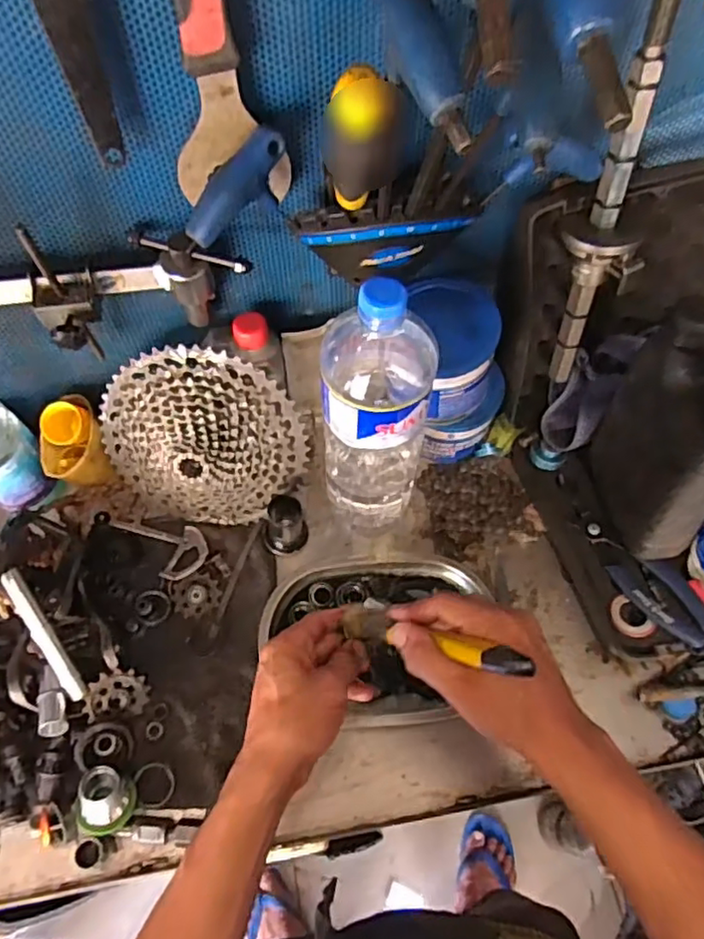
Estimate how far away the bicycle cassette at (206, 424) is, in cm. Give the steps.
Edges: (102, 435), (312, 435)
Real size ≈ 19.8 cm
Size in pixels = 312 − 102 = 210 px
Focal length ≈ 630 px
Depth = focal length × real size / size in pixels = 630 × 19.8 / 210 = 59.4 cm
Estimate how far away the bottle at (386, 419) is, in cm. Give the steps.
Edges: (393, 278), (345, 524)
Real size ≈ 21.5 cm
Size in pixels = √((393 − 345)² + (524 − 278)²) = 251 px
Depth = focal length × real size / size in pixels = 630 × 21.5 / 251 = 54.0 cm
